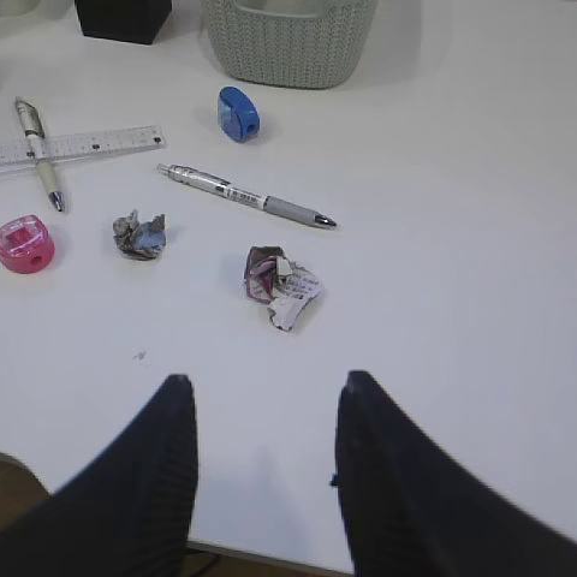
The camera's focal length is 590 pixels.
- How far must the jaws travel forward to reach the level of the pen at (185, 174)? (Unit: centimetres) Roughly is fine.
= 35
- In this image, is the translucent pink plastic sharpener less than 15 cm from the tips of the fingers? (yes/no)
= No
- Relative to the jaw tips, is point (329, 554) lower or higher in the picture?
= Lower
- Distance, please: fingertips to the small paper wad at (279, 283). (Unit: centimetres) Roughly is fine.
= 27
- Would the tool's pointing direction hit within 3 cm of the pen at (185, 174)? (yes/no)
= No
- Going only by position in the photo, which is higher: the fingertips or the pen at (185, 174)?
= The pen at (185, 174)
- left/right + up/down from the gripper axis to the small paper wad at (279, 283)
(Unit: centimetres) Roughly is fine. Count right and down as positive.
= (1, 10)
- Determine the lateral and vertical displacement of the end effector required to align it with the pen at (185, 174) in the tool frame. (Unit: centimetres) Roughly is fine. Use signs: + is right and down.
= (-5, 5)
